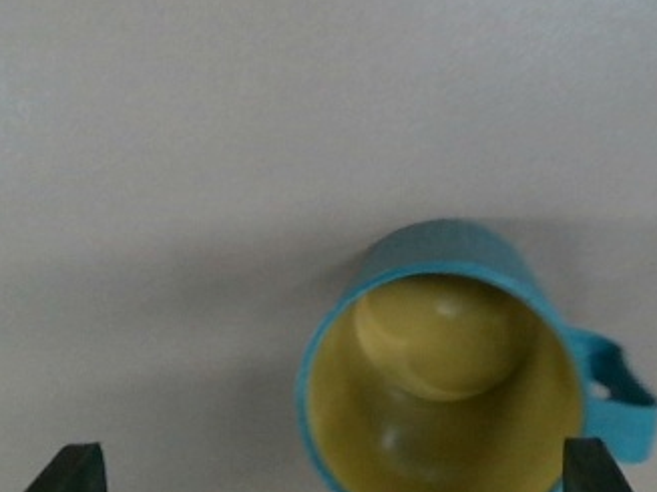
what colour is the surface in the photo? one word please grey
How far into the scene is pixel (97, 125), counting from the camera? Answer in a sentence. In this image, the depth of pixel (97, 125) is roughly 31.5 cm.
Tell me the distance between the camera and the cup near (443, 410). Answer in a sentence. The picture puts the cup near (443, 410) at a depth of 30.4 cm.
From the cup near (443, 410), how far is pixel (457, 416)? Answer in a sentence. A string stretched from the cup near (443, 410) to pixel (457, 416) would measure 0.8 cm.
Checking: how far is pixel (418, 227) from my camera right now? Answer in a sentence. The z-distance from the camera to pixel (418, 227) is 29.6 cm.
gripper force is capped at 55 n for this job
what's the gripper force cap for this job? the gripper force is capped at 55 n.
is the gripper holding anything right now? no, its fingers are wide apart and it doesn't seem to be gripping anything.
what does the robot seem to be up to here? it looks like it's moving in to pick up a blue cup with a yellow inside.
